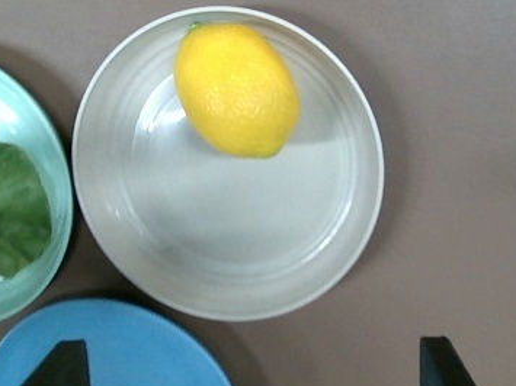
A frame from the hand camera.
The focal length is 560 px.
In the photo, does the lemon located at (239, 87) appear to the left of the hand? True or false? True
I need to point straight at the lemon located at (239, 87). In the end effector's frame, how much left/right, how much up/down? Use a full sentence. To line the gripper up with the lemon located at (239, 87) in its own frame, it should move 1.7 cm left and 7.2 cm up.
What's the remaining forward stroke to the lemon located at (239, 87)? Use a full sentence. For the fingertips to be even with the lemon located at (239, 87), the arm must advance 14.8 cm.
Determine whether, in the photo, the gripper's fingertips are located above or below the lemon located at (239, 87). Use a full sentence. In the photo, the gripper's fingertips are below the lemon located at (239, 87).
